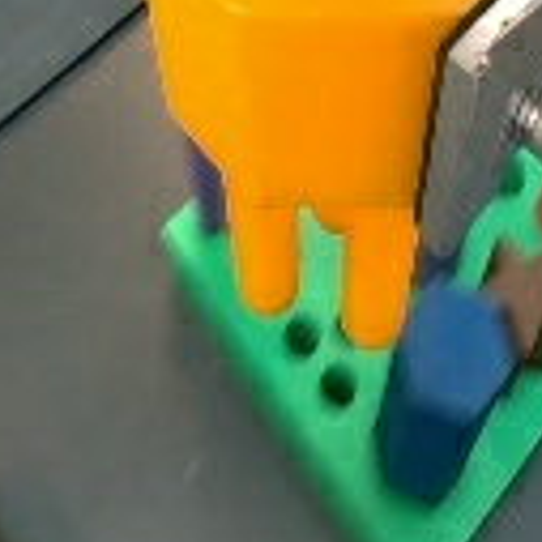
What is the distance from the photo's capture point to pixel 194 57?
130mm

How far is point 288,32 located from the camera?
0.11 m

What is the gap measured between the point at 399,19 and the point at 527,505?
357 mm

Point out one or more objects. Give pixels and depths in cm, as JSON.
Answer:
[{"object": "green board", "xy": [416, 509], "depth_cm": 36.0}]

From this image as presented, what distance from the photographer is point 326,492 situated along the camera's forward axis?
0.40 metres

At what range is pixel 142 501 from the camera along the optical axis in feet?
1.37

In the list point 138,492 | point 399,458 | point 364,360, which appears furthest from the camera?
point 138,492

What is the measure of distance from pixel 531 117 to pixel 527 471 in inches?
13.79

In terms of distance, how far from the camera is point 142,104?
54.1 centimetres

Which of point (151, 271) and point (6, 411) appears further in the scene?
point (151, 271)

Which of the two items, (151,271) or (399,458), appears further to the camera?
(151,271)

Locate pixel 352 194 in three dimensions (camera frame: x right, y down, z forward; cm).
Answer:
(1.7, -1.2, 13.7)

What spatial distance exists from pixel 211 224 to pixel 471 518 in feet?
0.66

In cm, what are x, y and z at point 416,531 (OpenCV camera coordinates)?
(7.7, 10.4, 35.5)

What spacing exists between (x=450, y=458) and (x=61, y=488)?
24.4cm

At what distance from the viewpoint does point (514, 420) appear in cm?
37.7

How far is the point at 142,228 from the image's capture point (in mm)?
495

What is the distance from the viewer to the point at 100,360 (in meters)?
0.46
